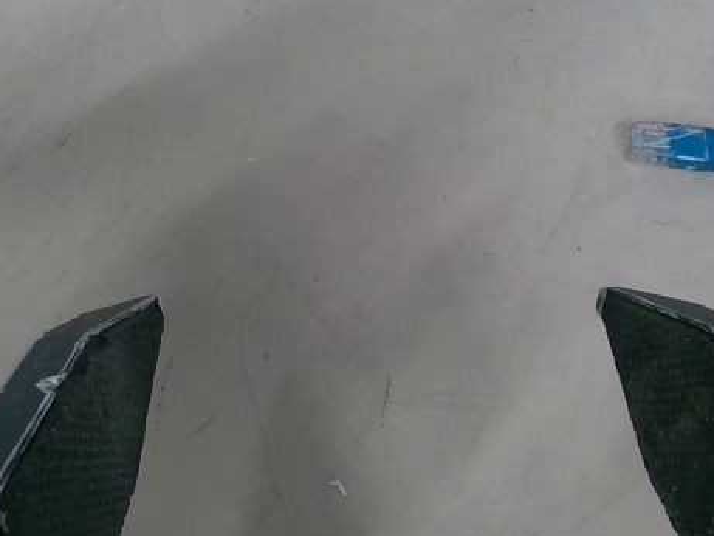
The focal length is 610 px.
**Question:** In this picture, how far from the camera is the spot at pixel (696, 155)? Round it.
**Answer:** 17 cm

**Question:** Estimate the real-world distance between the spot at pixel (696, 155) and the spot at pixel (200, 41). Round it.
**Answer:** 15 cm

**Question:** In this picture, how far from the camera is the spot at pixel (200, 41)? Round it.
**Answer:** 18 cm

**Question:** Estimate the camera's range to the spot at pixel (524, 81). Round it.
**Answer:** 19 cm

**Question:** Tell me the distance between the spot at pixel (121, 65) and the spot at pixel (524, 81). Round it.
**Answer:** 12 cm

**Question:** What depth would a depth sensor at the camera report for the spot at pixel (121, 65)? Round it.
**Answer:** 17 cm

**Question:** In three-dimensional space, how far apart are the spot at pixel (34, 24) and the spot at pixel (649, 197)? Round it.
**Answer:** 19 cm

